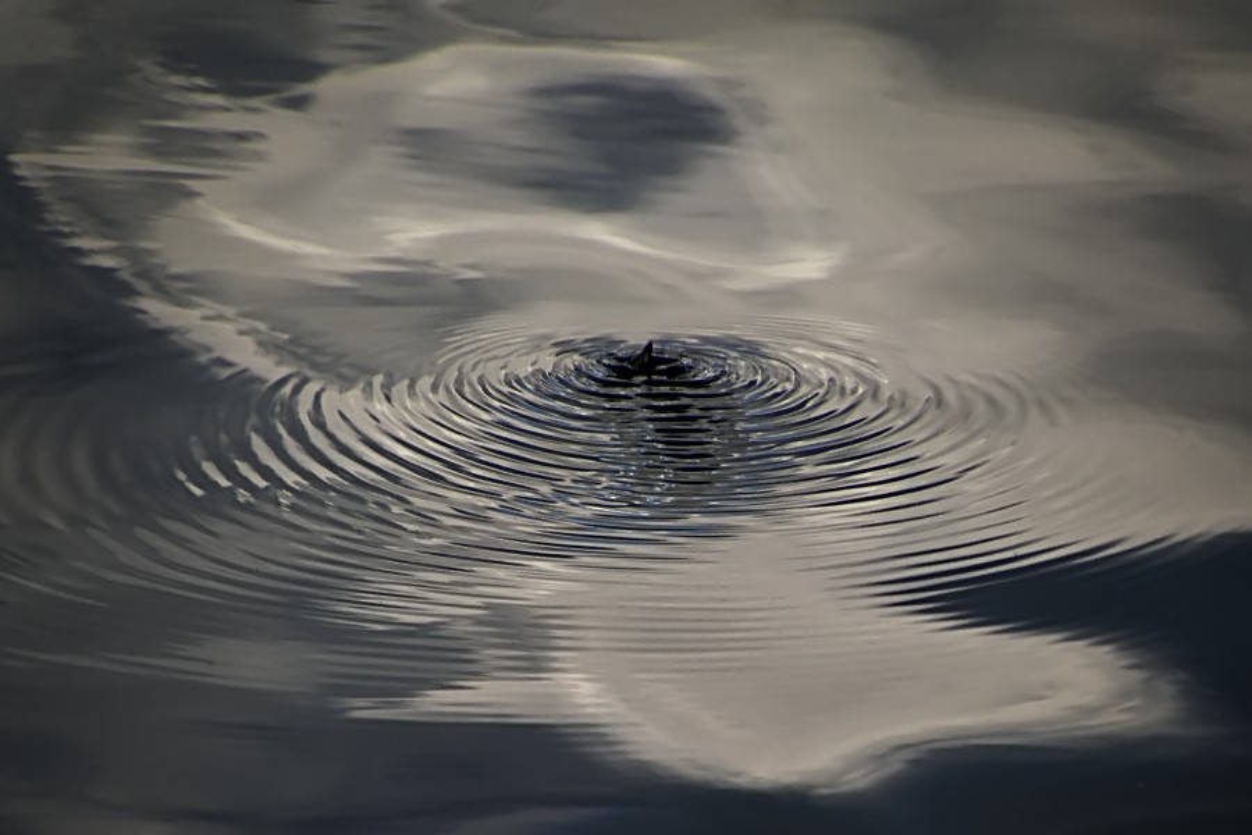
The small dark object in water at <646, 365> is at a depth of 1292 mm.
